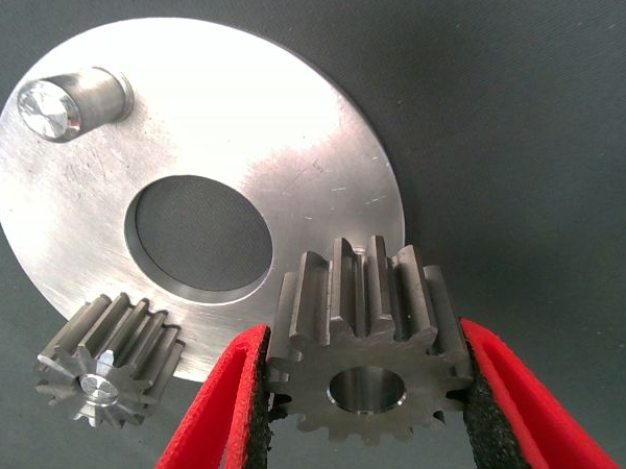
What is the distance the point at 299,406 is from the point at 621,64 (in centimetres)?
12.0

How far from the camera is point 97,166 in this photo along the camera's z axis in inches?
4.93

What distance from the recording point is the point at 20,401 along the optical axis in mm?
196

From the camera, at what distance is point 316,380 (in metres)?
0.080

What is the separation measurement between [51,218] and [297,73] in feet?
0.315

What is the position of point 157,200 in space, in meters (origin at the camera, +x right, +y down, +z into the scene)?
(-0.052, -0.011, 0.135)

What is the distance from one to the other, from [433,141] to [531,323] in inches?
3.26

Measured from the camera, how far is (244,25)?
107mm

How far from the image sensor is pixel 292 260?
0.446 ft

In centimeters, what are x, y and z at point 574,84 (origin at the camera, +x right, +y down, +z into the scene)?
(7.2, -4.1, 10.8)

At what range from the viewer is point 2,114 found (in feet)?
0.396

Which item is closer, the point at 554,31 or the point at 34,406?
the point at 554,31

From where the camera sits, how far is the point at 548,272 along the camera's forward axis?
0.137m

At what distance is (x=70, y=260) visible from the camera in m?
0.144

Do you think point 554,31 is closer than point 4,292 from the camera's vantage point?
Yes

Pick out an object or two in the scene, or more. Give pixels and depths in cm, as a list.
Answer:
- gear (367, 350): 7.5 cm

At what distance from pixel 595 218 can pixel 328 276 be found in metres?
0.096

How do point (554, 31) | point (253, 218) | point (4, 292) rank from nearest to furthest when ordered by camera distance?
point (554, 31), point (253, 218), point (4, 292)
